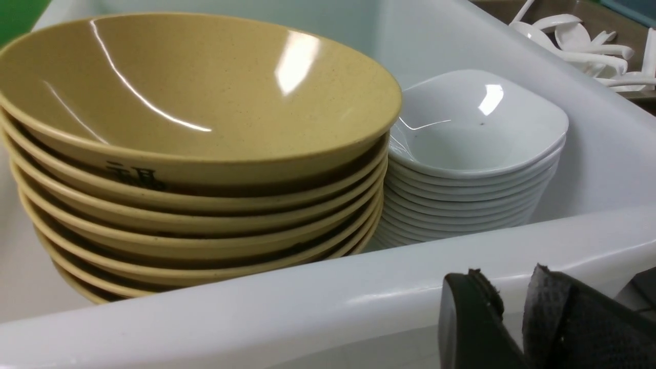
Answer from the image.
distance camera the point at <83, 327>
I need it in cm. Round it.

I'd say 15 cm.

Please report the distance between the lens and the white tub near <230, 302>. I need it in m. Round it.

Depth: 0.16 m.

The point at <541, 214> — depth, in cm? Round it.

It's roughly 37 cm from the lens.

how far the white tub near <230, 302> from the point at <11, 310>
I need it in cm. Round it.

Looks like 20 cm.

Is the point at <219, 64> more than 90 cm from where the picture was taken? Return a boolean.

False

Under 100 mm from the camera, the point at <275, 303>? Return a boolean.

False

